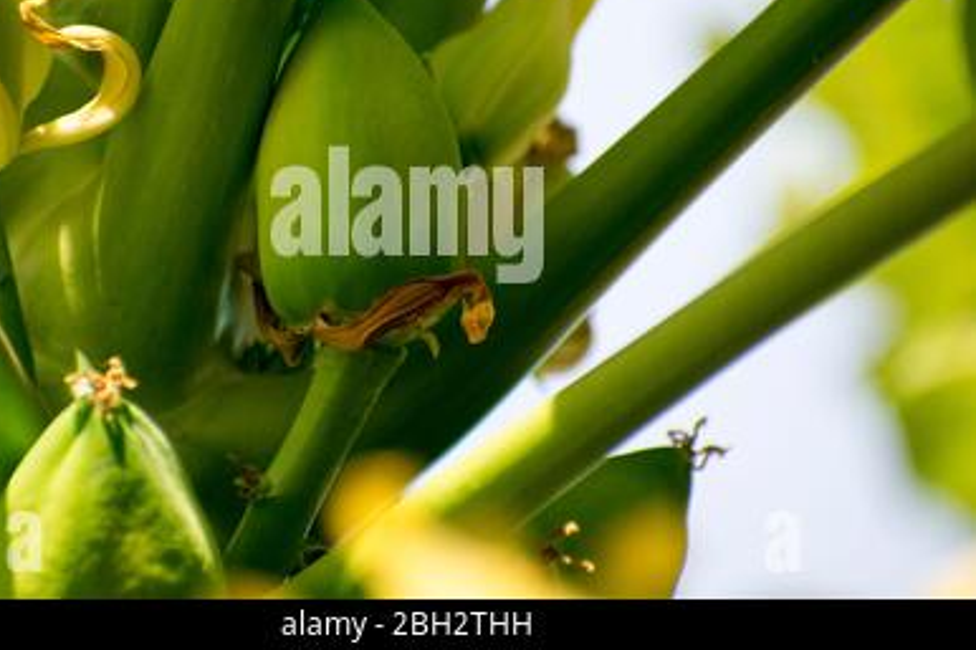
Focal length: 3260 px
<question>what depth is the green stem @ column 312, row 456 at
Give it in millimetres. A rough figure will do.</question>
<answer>732 mm.</answer>
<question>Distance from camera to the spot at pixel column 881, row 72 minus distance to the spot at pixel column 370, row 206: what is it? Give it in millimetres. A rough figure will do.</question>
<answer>230 mm.</answer>
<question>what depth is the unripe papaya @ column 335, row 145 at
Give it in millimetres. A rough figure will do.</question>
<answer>728 mm.</answer>
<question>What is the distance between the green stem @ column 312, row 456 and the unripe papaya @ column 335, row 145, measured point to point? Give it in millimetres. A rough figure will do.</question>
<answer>70 mm.</answer>
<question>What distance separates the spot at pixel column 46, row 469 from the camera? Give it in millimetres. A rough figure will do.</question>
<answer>678 mm.</answer>
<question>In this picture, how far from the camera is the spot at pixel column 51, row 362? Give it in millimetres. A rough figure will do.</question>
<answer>781 mm.</answer>
